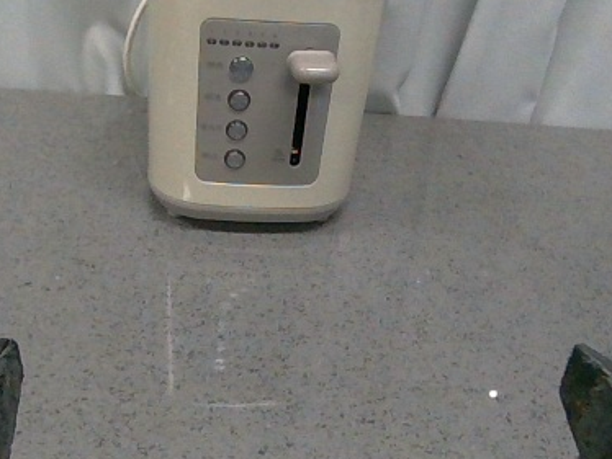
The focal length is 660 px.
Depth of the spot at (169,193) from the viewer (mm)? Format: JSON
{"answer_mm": 459}
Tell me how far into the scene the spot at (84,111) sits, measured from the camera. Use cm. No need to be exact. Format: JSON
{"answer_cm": 65}
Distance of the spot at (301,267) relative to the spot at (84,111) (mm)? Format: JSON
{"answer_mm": 327}
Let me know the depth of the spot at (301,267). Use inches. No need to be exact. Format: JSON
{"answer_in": 18}
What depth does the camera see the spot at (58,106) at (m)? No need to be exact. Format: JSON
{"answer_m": 0.66}
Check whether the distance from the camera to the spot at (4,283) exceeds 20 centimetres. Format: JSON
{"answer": true}
